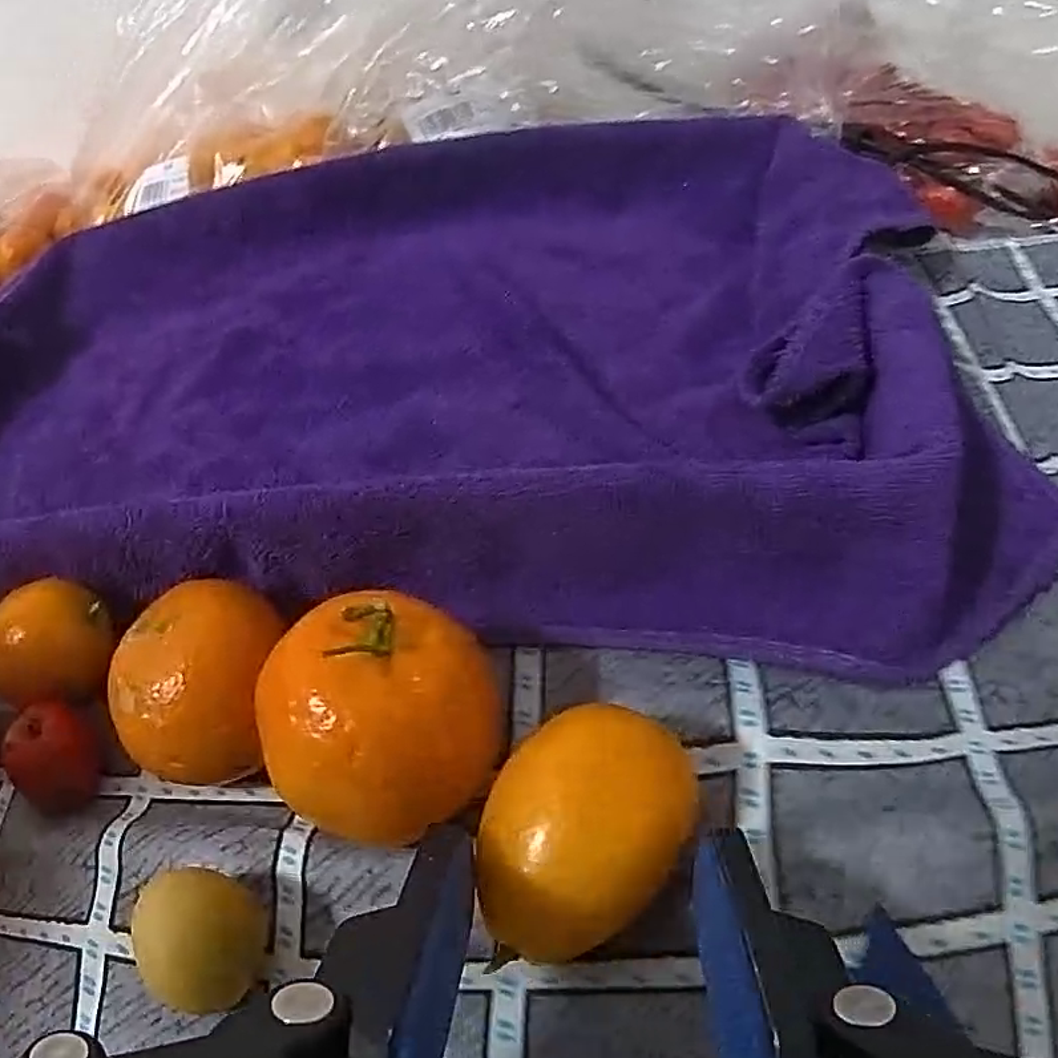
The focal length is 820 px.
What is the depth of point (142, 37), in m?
0.283
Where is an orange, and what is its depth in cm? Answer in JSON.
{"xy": [380, 701], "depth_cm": 12.5}
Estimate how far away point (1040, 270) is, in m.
0.225
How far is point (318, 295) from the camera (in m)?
0.266
